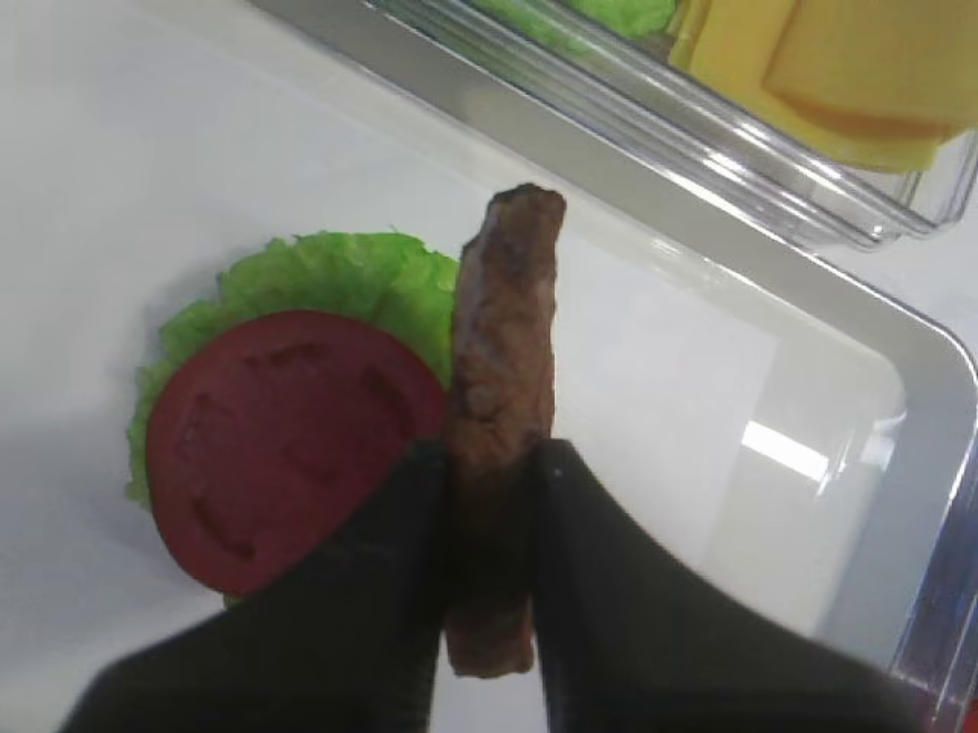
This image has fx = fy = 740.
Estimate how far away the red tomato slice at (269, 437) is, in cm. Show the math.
Physical size ≈ 7.9 cm
Edges: (163, 539), (381, 331)
Apparent size = √((381 - 163)² + (539 - 331)²) = 301 px
Distance = focal length · physical size / apparent size = 740 · 7.9 / 301 = 19.4 cm
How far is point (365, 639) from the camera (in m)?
0.06
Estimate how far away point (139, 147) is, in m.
0.23
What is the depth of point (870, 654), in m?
0.26
